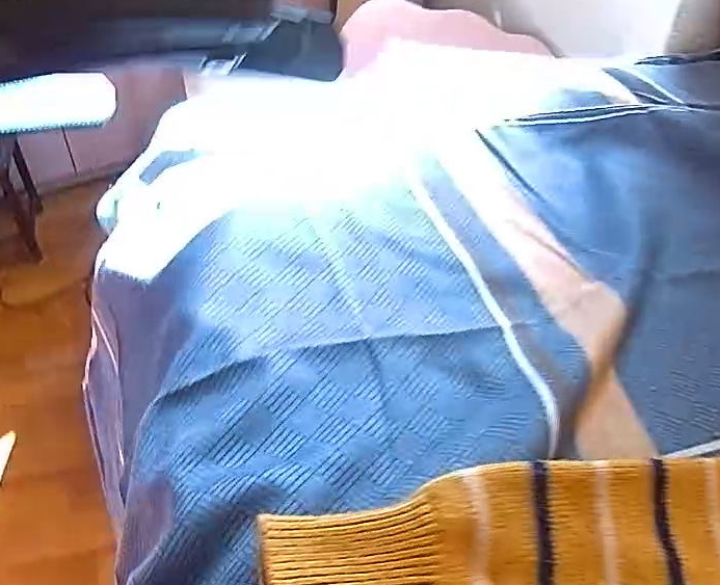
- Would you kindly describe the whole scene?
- A bed with a blue cover, patterned with fine lines and pale and brown bands, fills most of the view, and strong light washes out its far part. A mustard knit with dark and pale stripes lies in the foreground, and a blurry dark object hangs into view at the top left. An orange-brown floor and some dark furniture legs can be seen on the left.
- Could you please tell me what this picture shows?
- It shows a bed with a blue patterned cover in bright light, with a striped mustard-yellow knitted garment lying at the near edge.
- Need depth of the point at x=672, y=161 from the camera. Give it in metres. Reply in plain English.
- I'd say 0.312 m.
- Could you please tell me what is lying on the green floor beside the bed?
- The floor isn't green; it is orange-brown, and a small part of a pale object is visible on it at the left edge.
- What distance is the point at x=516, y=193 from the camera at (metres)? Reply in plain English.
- Its depth is about 0.273 m.
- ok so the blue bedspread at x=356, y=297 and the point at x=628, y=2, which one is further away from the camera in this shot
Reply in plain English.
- That would be the point at x=628, y=2.
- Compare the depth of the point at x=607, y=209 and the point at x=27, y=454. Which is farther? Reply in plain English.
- The farther one is the point at x=27, y=454.
